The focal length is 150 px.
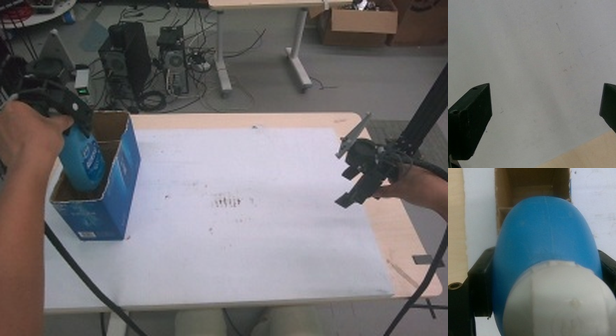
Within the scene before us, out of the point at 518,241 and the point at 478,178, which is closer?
the point at 518,241

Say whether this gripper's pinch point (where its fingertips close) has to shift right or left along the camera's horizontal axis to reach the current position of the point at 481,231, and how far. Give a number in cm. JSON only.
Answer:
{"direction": "left", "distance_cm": 13.3}

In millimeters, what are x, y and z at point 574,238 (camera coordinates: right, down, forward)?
(21, -7, 77)

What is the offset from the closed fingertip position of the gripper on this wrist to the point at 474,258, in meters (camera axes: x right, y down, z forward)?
(-0.149, 0.007, 0.262)

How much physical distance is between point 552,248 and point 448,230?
40.2 centimetres

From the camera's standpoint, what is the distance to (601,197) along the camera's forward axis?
0.358 metres

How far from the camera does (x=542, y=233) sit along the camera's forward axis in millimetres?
76

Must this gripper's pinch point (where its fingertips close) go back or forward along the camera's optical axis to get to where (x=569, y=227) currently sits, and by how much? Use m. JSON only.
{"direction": "back", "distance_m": 0.033}

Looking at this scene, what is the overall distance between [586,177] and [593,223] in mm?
110

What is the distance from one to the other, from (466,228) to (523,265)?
35.4cm

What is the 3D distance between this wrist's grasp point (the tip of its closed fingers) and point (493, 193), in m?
0.319

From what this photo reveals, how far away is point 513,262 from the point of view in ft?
0.239

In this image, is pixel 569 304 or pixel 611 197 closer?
pixel 569 304

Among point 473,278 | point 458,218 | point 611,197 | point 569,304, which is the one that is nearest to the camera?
point 569,304

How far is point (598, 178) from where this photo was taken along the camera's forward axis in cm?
35.9

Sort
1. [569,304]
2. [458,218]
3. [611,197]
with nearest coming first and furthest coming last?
[569,304] < [611,197] < [458,218]

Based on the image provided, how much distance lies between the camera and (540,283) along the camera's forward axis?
0.057 meters

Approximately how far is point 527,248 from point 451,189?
419 mm

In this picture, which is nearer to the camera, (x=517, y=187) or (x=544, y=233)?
(x=544, y=233)

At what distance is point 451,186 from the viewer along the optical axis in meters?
0.395

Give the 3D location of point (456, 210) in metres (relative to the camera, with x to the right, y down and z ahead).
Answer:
(-0.201, -0.110, 0.394)

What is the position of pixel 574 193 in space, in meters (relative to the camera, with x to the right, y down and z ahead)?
(0.101, -0.138, 0.361)

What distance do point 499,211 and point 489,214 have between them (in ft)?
0.635

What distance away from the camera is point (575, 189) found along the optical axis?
36.1 centimetres

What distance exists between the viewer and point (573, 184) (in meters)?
0.361

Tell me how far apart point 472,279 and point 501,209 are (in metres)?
0.143

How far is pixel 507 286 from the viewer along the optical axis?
0.073m
